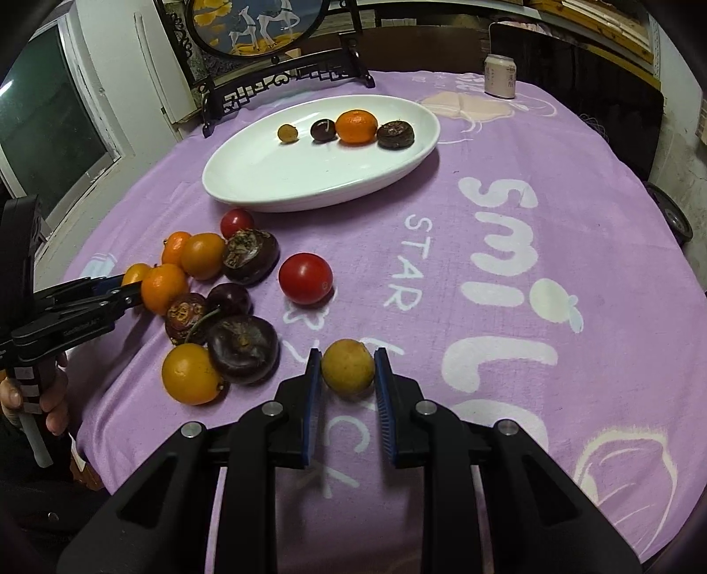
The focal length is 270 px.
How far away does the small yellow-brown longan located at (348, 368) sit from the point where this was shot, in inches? About 4.2 inches
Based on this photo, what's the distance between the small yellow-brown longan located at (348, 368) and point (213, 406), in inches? About 3.6 inches
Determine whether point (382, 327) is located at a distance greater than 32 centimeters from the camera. No
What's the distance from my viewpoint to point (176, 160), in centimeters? About 41.5 centimeters
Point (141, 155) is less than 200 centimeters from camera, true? Yes
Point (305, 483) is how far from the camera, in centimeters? About 10.3 centimeters
